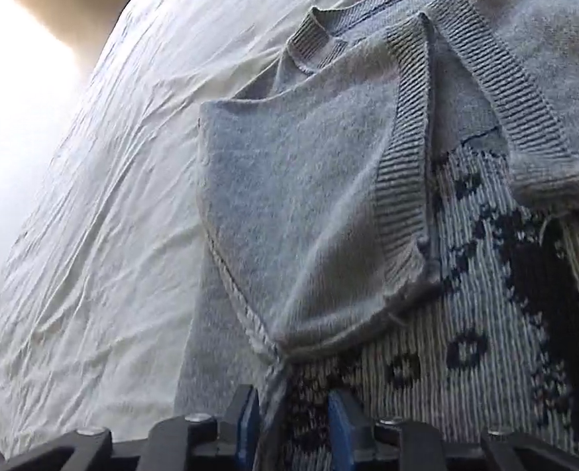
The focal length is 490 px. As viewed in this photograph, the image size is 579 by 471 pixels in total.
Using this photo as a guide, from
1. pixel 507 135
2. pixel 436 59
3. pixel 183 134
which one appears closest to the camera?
pixel 507 135

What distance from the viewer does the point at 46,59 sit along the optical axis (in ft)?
6.131

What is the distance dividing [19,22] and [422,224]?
227.5 cm

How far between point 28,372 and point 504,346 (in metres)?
0.545

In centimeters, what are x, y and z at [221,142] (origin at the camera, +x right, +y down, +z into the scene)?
(-4.2, -5.8, 30.2)

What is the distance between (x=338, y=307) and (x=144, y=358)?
0.514 feet

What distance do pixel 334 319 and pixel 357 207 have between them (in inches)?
1.76

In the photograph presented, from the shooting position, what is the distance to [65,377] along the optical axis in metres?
0.393

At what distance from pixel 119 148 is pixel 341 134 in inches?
17.50

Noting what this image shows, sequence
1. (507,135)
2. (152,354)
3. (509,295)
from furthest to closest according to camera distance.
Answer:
(152,354), (507,135), (509,295)

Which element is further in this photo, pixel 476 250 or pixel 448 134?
pixel 448 134

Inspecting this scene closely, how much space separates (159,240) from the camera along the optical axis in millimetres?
349

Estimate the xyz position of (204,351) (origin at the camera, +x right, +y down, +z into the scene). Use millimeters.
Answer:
(-36, 49, 204)

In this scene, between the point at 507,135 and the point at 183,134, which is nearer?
the point at 507,135

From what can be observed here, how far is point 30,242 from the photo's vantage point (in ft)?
2.803

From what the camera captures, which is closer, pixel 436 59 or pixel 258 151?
pixel 436 59

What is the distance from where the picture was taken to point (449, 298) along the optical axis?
0.144 m

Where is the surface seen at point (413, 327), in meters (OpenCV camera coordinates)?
(0.039, 0.028, 0.149)

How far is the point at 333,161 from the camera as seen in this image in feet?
0.737

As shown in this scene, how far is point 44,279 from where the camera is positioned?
622mm

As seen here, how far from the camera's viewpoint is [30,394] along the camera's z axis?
1.536 ft

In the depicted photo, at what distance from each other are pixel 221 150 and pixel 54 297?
354mm

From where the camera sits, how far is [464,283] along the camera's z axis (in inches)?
5.61
